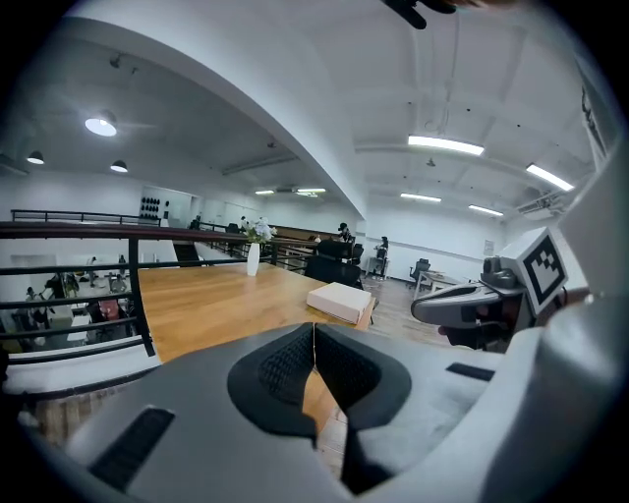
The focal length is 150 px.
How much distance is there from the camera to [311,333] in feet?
0.321

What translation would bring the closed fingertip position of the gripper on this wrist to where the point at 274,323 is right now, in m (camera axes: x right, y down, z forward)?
(-0.139, 0.193, 0.360)

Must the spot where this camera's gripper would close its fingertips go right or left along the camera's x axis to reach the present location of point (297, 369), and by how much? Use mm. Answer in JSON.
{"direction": "left", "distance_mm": 18}

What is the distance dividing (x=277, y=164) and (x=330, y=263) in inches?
168.28

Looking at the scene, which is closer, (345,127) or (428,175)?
(345,127)

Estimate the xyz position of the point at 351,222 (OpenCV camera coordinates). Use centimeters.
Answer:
(145.0, -110.9, 552.8)

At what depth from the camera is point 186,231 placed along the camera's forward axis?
2.671 ft

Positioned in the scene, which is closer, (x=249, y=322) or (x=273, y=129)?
(x=249, y=322)

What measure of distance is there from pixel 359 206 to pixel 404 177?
68.30 inches

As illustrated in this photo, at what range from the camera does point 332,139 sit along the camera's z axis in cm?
219.2

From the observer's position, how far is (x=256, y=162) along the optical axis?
4.157 meters

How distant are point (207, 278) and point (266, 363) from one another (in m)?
0.838

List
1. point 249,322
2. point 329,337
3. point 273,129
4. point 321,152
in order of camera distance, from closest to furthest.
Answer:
point 329,337, point 249,322, point 273,129, point 321,152

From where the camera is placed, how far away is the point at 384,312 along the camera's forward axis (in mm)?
2642

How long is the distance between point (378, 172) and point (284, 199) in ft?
12.561

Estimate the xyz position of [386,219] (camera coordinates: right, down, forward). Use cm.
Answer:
(276.8, -120.8, 522.6)

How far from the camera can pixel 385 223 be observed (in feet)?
17.222

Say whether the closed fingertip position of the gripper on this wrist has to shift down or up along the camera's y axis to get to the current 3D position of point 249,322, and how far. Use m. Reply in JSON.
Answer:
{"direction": "down", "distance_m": 0.181}

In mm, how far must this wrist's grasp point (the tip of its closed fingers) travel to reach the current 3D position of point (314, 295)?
565

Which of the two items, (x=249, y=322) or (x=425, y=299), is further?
(x=249, y=322)

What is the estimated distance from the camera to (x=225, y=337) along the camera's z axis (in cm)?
34.4

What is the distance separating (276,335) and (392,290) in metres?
4.917

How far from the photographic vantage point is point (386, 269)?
17.559ft

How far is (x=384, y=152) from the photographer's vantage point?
3049 millimetres

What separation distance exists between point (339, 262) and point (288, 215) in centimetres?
520.6

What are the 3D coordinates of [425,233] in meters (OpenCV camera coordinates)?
(4.099, -0.669, 4.706)

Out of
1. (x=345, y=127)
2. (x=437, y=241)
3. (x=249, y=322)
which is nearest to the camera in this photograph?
(x=249, y=322)
